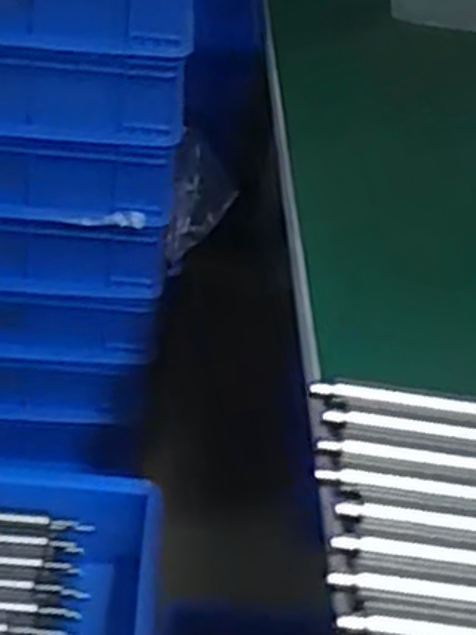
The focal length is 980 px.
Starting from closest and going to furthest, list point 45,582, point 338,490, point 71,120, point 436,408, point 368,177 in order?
1. point 338,490
2. point 436,408
3. point 45,582
4. point 71,120
5. point 368,177

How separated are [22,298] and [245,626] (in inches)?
17.40

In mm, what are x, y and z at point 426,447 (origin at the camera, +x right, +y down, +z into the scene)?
(98, 66, 526)

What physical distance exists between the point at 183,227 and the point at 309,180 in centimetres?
46.2

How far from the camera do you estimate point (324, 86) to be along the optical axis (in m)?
1.060

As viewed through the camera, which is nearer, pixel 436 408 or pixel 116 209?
pixel 436 408

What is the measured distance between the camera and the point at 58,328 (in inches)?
45.14

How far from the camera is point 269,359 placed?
1.864 m

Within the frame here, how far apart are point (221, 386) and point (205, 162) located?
0.491 m

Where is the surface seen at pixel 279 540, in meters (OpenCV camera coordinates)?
(0.057, 0.308, 1.417)

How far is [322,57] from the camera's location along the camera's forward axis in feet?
3.450

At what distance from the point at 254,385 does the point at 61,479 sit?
3.200ft

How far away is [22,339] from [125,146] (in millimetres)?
290

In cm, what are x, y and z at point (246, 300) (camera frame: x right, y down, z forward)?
(1.6, -3.4, 184.0)

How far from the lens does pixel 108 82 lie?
37.30 inches

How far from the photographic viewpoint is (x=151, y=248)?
3.539 ft

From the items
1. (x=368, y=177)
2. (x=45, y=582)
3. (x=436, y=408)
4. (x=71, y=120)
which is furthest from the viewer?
(x=368, y=177)

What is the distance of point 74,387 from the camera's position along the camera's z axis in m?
1.226

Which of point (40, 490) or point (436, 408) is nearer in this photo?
point (436, 408)

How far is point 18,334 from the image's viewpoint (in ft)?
3.778

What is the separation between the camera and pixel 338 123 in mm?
1074

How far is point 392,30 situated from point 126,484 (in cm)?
53.7

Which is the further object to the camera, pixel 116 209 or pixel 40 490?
pixel 116 209
